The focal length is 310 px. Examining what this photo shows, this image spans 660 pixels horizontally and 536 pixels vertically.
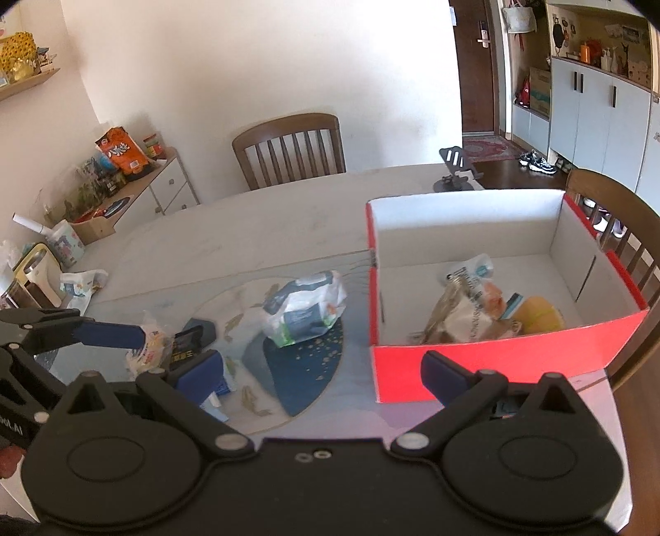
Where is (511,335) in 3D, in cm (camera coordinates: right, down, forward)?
(17.2, 4.7, 25.8)

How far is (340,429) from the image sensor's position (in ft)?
0.86

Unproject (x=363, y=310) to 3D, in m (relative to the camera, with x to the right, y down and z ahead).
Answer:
(0.034, 0.026, 0.336)

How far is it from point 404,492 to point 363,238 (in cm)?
37.8

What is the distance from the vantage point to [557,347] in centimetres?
18.4

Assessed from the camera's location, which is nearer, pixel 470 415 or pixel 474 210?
pixel 470 415

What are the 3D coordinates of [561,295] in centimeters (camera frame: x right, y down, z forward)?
(27.2, 1.1, 29.3)

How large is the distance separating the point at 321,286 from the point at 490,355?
16.5cm

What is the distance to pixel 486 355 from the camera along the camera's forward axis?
19.0 cm

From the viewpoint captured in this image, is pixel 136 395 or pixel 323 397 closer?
pixel 136 395

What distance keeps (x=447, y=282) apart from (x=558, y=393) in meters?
0.27

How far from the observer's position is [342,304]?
33.0 cm

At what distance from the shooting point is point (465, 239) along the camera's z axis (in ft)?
1.12

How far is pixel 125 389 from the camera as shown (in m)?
0.07

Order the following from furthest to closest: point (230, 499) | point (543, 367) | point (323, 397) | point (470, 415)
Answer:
point (323, 397) > point (543, 367) > point (470, 415) > point (230, 499)

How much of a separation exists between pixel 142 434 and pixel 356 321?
0.933 feet

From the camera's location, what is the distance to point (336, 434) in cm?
25.9

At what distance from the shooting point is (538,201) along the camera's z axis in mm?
293

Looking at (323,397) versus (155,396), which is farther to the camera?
(323,397)

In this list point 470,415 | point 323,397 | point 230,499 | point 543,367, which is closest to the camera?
point 230,499

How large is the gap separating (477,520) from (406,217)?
0.32 m

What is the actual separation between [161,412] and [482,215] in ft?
1.16

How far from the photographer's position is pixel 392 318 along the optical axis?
319 mm
